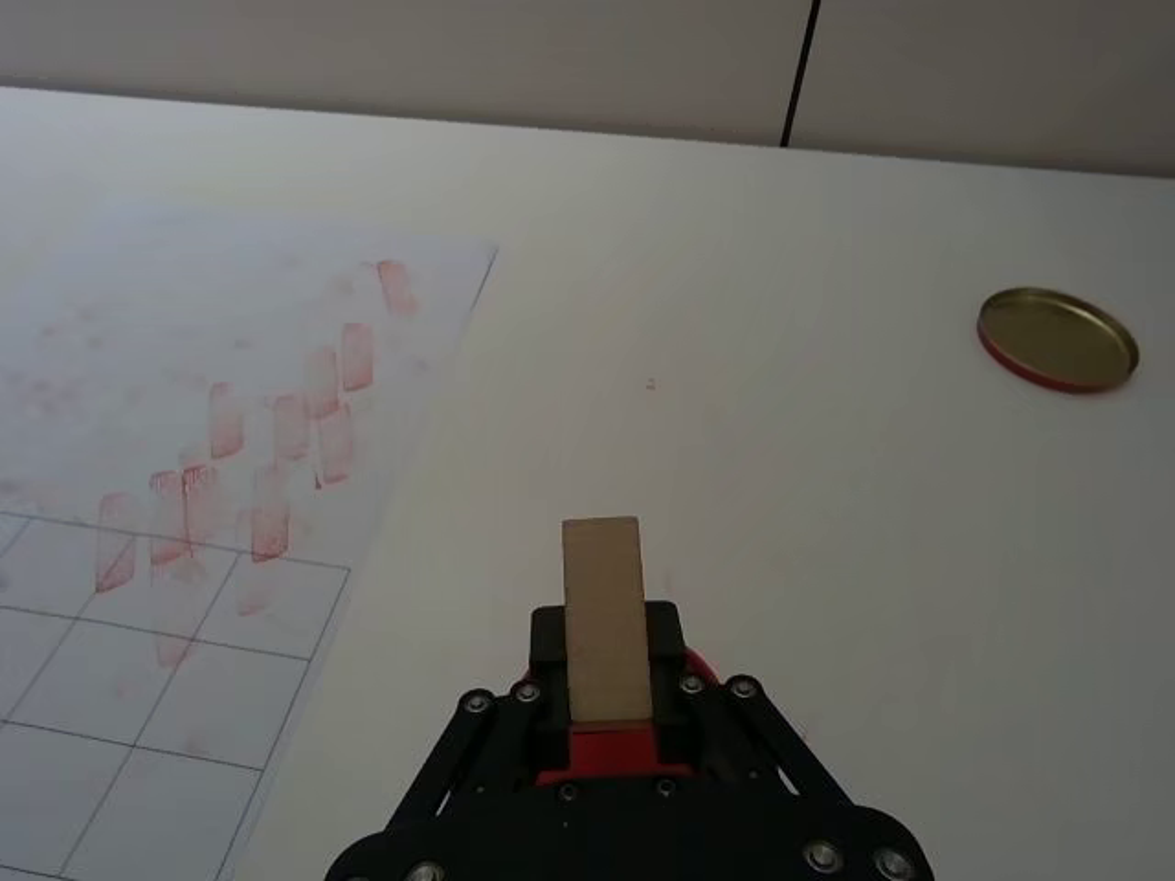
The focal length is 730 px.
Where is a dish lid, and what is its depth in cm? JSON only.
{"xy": [1056, 338], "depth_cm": 31.4}
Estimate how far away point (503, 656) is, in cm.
23.5
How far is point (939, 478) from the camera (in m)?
0.276
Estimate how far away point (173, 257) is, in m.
0.344
